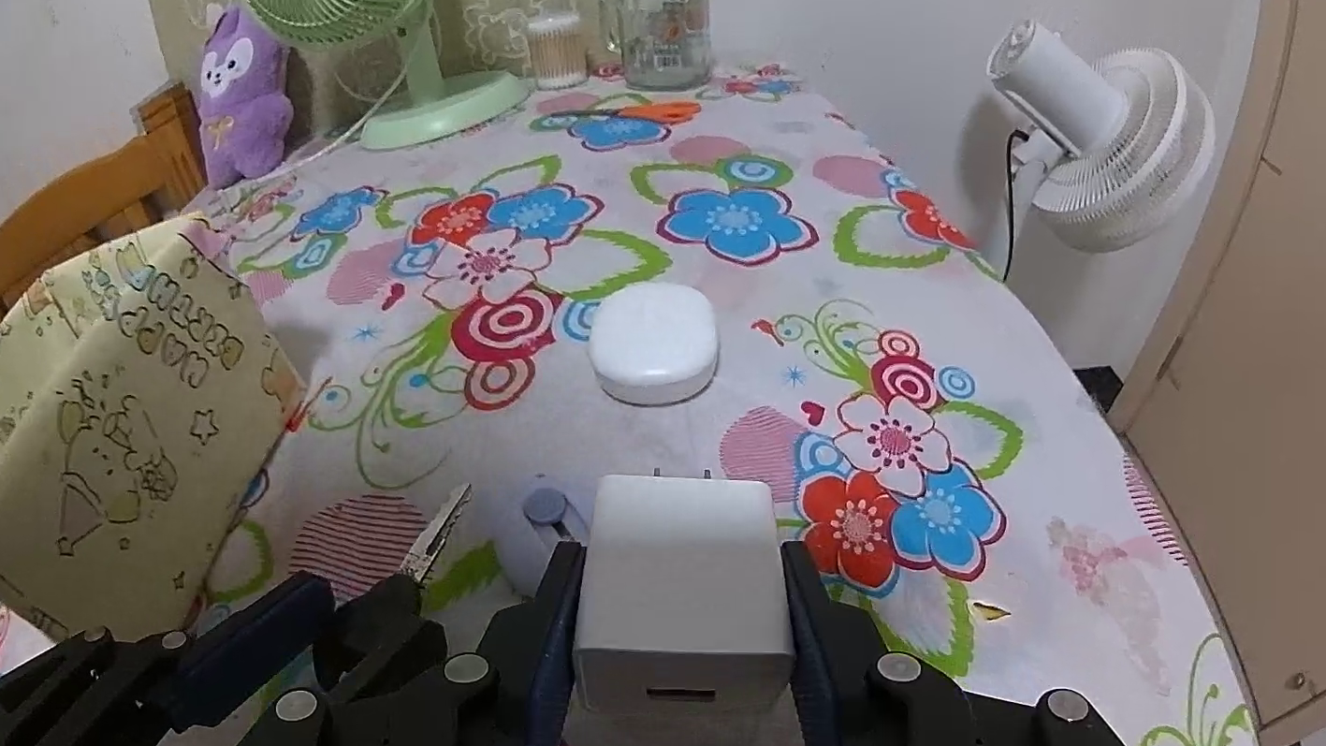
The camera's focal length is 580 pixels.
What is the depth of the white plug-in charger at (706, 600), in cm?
10.4
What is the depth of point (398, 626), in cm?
11.4
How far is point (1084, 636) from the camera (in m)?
0.13
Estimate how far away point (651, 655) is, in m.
0.09
